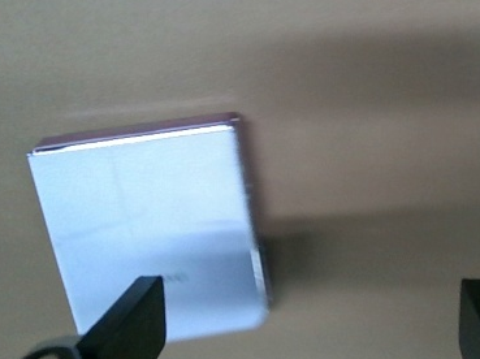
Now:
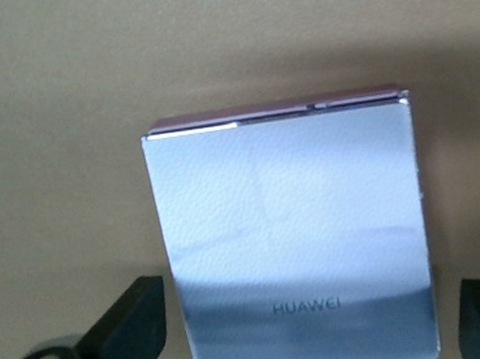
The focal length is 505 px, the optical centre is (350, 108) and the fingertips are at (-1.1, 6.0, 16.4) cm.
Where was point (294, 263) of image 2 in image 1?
[150, 247]
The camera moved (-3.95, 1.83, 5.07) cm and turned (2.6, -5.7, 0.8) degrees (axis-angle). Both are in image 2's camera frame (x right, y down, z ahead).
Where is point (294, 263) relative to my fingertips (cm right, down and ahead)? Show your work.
In image 1: (150, 247)
Lens distortion: small
Corrected for the turn = (150, 247) rotated by (-2.6, 5.7, -0.8) degrees = (206, 269)
Disparity in x = 206 - 294 = -88 px
Pixels from centre = 206 - 350 = -144 px
Depth = (focal length * move right - pixels from centre * move ahead) / disparity = (505 * (-3.95) - (-144) * 5.07) / (-88) = (-1994.75 - (-730.08)) / (-88) = -1264.67 / (-88) = 14.4 cm
Right of the camera = (x - centre x) * depth / focal length = (294 - 350) * 14.4 / 505 = -1.6 cm
Down from the camera = (y - centre y) * depth / focal length = (263 - 108) * 14.4 / 505 = 4.4 cm
From the fingertips = (right, down, depth) - fingertips = (-1.6, 4.4, 14.4) - (-1.1, 6.0, 16.4) = (-0.5, -1.6, -2.0) cm
Is that point where the fingertips would close? no
